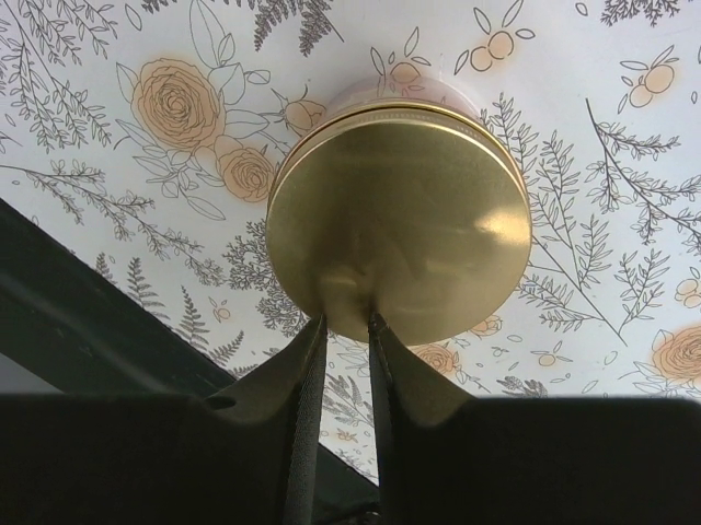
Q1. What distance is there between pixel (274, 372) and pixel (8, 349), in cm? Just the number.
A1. 29.8

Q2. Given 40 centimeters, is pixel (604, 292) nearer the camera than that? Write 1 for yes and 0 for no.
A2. 1

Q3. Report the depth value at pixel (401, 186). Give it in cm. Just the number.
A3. 12.0

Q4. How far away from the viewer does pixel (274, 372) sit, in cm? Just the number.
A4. 9.2

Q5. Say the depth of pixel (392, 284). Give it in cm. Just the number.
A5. 13.7

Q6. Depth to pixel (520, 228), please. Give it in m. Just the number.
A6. 0.122

